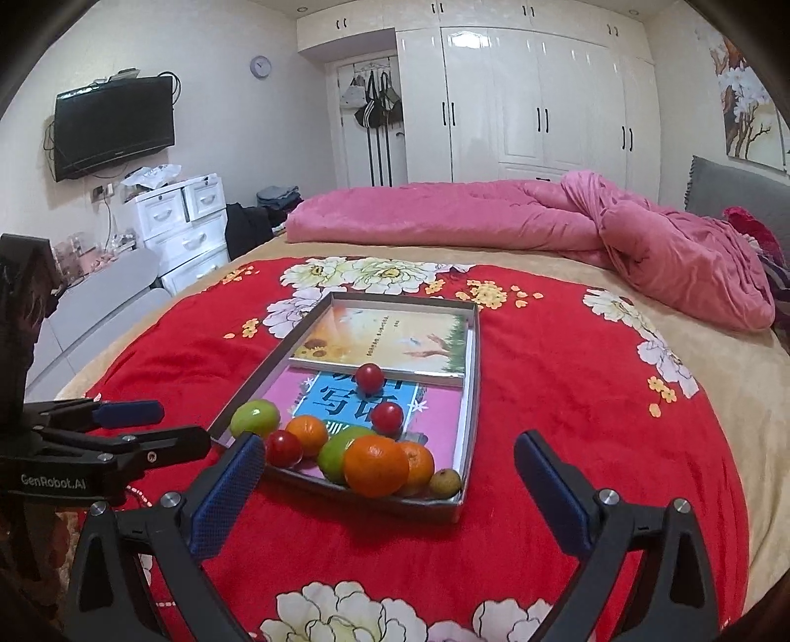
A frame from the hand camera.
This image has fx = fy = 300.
Let's figure out how wide the orange at column 374, row 462 is. Tell me briefly.
Answer:
Edge to edge, the orange at column 374, row 462 spans 0.040 meters.
How far off is the pink quilt at column 607, row 226 from whoever took this picture? Tell me briefly.
Answer:
The distance from the camera to the pink quilt at column 607, row 226 is 0.501 meters.
camera to the orange at column 374, row 462 distance pls
Tell me briefly.
Answer:
In this image, the depth of the orange at column 374, row 462 is roughly 0.171 meters.
